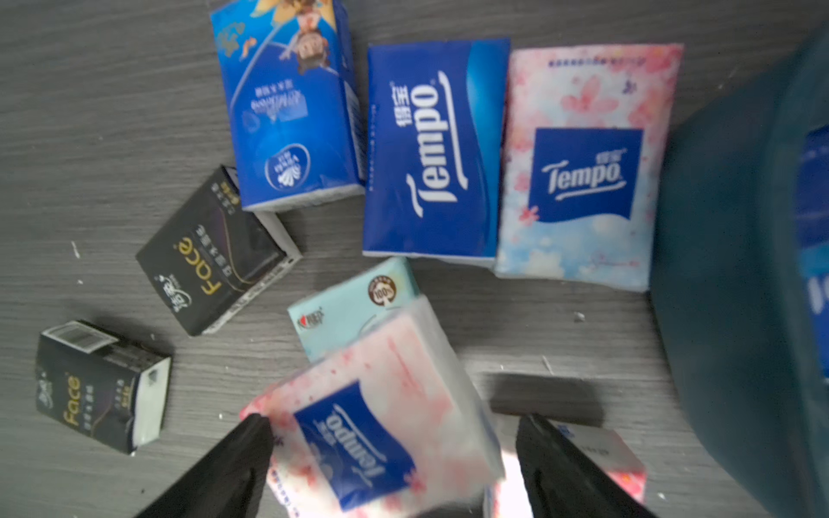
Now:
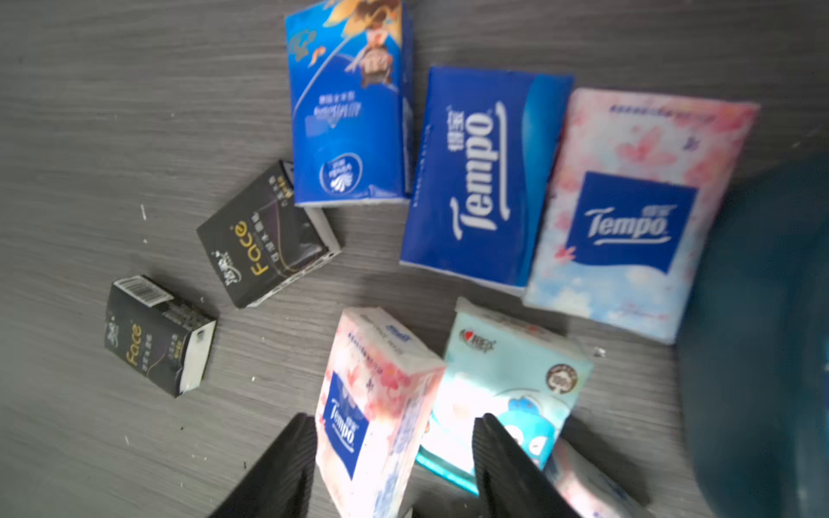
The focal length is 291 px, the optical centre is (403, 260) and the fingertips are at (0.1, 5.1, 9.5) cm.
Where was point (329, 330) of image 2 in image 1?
[299, 344]
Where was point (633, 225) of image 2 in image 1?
[589, 175]
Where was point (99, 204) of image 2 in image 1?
[21, 249]
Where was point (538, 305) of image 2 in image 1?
[510, 274]
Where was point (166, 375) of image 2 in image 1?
[115, 430]
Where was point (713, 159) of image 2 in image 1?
[651, 99]
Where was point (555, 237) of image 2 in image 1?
[517, 199]
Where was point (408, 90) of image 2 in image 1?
[350, 77]
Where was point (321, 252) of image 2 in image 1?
[279, 257]
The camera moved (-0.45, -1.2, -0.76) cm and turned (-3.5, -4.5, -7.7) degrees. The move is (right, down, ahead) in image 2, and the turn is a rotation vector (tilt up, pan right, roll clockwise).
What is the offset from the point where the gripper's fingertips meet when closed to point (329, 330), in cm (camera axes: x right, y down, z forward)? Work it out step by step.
Same point in image 1: (299, 344)
Lens distortion: small, but non-square pixels can throw off triangulation
Estimated depth ≈ 16.5 cm
Right of the camera ≈ -4.2 cm
Down from the camera ≈ 3.7 cm
Offset = (right, down, depth) - fingertips = (-4.2, 3.7, 16.5) - (0.1, 5.1, 9.5) = (-4.3, -1.4, 7.0) cm
If I closed now, would that point be between the fingertips? no
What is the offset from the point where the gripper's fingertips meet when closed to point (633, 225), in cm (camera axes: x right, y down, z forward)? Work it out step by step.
Same point in image 1: (589, 175)
Lens distortion: small
With the camera's turn undone = (589, 175) rotated by (3.5, 4.5, 7.7) degrees = (639, 179)
Shift in y = 179 - 225 = -46 px
Pixels from centre = 179 - 260 = -81 px
Depth = (focal length * move down - pixels from centre * move ahead) / shift = (291 * (-1.2) - (-81) * (-0.76)) / (-46) = (-349.2 - 61.56) / (-46) = -410.76 / (-46) = 8.9 cm
Right of the camera = (x - centre x) * depth / focal length = (633 - 403) * 8.9 / 291 = 7.0 cm
Down from the camera = (y - centre y) * depth / focal length = (225 - 260) * 8.9 / 291 = -1.1 cm
Offset = (right, down, depth) - fingertips = (7.0, -1.1, 8.9) - (0.1, 5.1, 9.5) = (6.9, -6.2, -0.6) cm
If I closed now, would that point be between the fingertips? no
